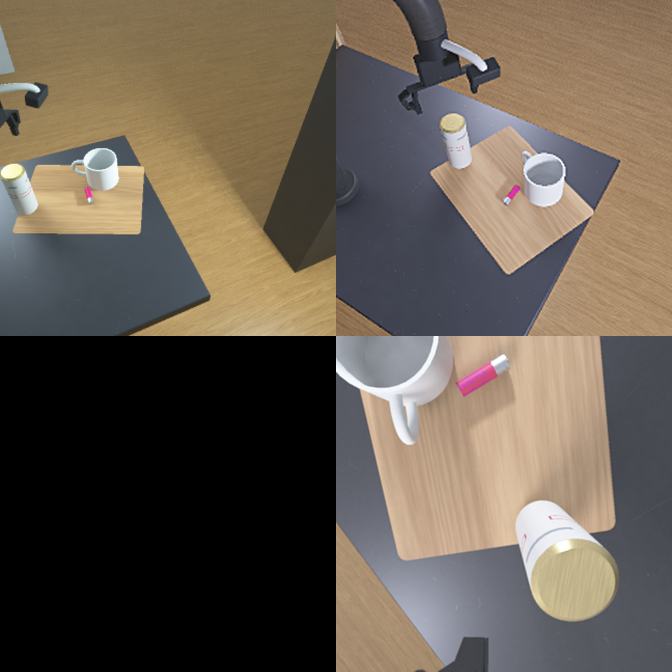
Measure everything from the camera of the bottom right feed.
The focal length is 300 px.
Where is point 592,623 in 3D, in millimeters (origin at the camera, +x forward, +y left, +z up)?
(335, -97, -131)

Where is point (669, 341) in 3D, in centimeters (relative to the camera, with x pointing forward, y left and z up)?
(28.2, -15.1, 14.9)

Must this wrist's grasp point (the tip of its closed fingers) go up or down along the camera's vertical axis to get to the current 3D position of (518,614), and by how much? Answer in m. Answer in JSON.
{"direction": "down", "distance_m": 0.062}

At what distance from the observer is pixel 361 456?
0.291 meters

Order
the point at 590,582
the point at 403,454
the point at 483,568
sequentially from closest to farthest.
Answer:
the point at 590,582 < the point at 403,454 < the point at 483,568

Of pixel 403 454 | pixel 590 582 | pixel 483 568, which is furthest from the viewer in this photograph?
pixel 483 568

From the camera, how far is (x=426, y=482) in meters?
0.298

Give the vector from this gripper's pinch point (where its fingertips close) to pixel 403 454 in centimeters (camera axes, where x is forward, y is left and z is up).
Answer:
(17.2, 14.5, 10.7)

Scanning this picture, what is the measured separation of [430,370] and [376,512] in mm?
157

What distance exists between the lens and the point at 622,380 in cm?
28.7

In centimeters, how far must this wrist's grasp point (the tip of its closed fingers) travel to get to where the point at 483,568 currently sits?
21.0

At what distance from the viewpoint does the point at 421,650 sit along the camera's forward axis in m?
1.290

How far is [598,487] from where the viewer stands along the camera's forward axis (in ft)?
1.000

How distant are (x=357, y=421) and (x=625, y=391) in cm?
25.8

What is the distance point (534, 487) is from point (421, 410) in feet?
0.436

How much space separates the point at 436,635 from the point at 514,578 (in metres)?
0.109

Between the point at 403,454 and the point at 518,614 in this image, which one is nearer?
the point at 403,454

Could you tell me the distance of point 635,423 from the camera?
295 mm

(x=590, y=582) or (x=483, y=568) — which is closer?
(x=590, y=582)

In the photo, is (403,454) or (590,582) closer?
(590,582)

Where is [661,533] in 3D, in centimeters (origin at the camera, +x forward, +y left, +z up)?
(31.7, -16.1, -3.1)

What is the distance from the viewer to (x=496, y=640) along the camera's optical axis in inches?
13.19

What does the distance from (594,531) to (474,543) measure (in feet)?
0.410

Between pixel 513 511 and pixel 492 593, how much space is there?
9.3 cm

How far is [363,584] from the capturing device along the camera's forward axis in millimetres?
1224

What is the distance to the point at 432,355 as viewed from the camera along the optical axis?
0.676ft
